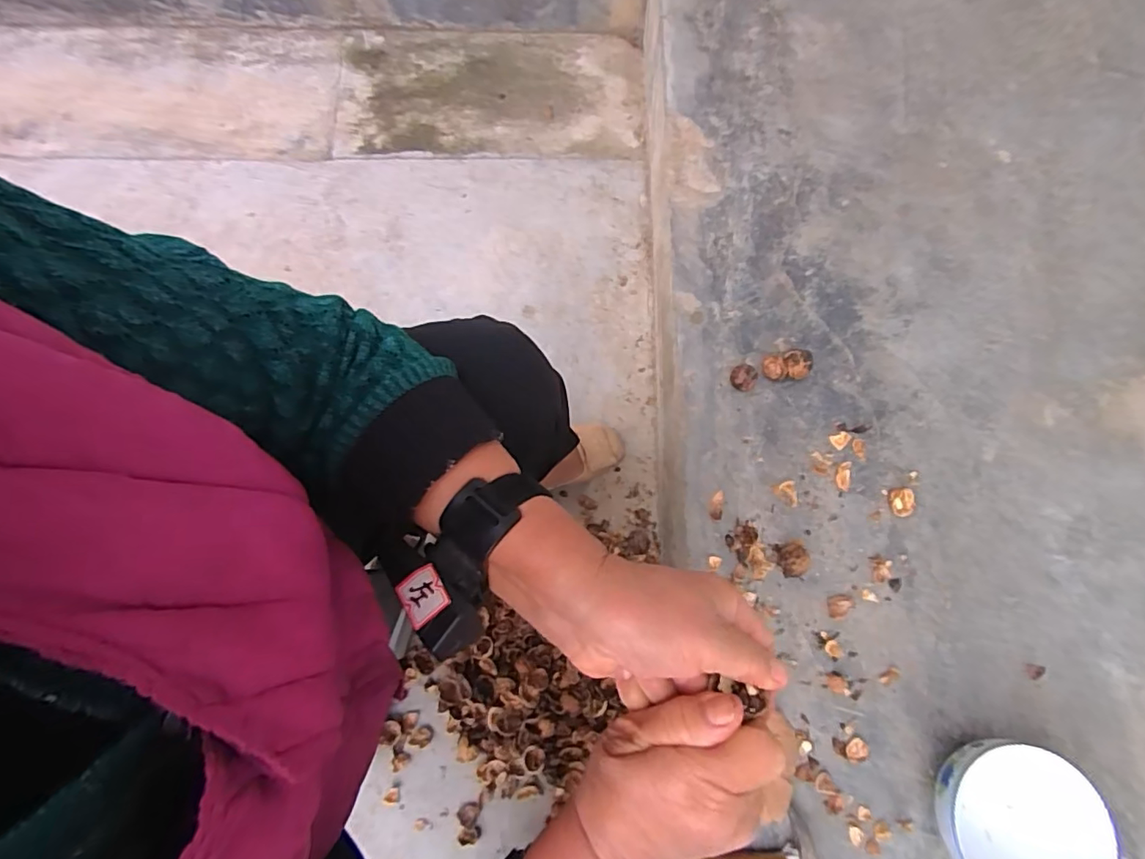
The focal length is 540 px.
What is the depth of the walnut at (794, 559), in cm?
59.4
